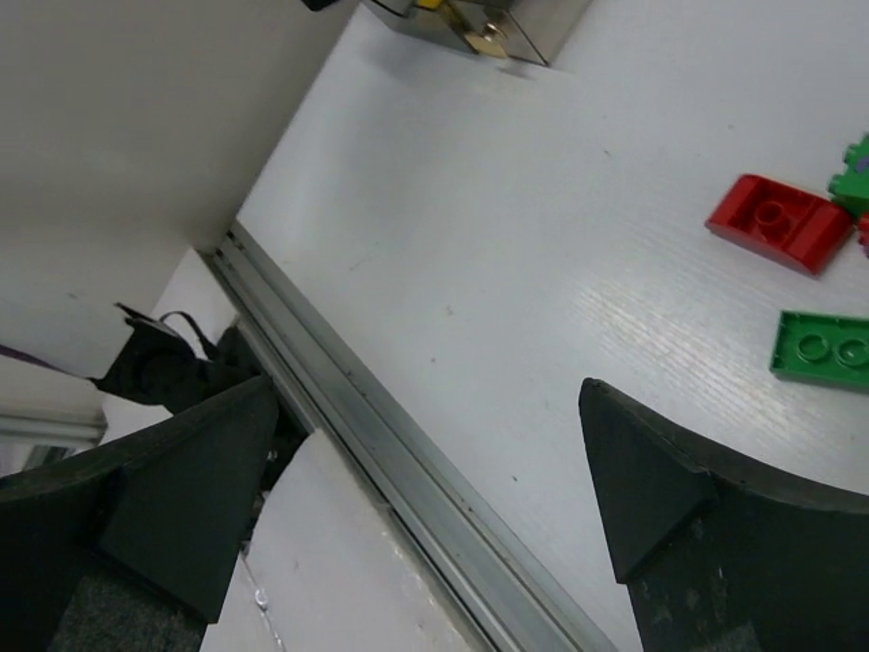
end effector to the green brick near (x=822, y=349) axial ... 2.9 inches.
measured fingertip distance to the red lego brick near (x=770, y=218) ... 9.1 inches.
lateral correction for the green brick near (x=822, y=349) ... Right 7.3 inches.
